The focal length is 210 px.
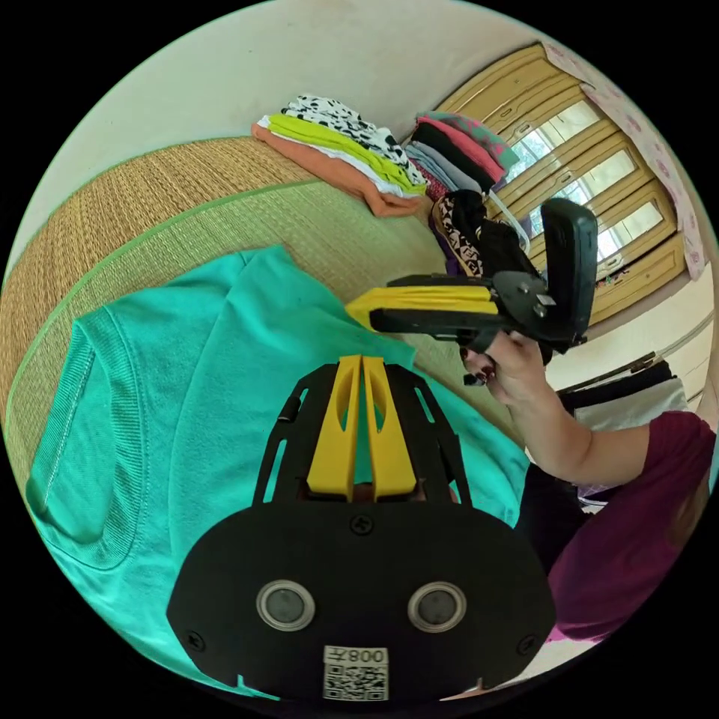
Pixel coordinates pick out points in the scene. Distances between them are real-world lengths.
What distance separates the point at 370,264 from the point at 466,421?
0.922 feet

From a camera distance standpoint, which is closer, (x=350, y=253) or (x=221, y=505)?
(x=221, y=505)

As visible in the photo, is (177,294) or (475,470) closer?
(177,294)

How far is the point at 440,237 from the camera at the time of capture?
19.90 inches

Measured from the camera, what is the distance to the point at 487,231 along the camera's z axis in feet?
1.371

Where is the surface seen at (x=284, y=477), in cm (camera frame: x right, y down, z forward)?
(-2.6, 3.8, 6.2)

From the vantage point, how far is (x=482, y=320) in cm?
11.0

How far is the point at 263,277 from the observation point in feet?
0.595

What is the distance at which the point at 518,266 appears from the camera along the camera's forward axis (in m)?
0.399

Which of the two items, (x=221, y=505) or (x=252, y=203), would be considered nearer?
(x=221, y=505)

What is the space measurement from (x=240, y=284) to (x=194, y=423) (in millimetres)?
128

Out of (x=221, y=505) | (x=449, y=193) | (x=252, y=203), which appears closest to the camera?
(x=221, y=505)

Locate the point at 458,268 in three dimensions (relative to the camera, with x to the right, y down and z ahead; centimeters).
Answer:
(24.4, -24.4, 46.5)

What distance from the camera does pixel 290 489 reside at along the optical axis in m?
0.059

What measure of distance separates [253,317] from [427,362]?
234mm

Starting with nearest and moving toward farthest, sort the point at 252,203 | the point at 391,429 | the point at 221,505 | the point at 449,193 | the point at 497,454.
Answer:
the point at 391,429
the point at 221,505
the point at 252,203
the point at 497,454
the point at 449,193

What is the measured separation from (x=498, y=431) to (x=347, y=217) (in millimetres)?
469

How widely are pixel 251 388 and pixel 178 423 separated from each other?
67mm

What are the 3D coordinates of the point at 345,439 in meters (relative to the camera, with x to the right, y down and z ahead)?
(-0.006, 0.028, 0.076)

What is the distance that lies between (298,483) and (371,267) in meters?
0.313

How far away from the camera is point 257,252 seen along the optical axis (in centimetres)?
18.9

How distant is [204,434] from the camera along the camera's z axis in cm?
12.8

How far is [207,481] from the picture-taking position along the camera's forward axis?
0.118 metres
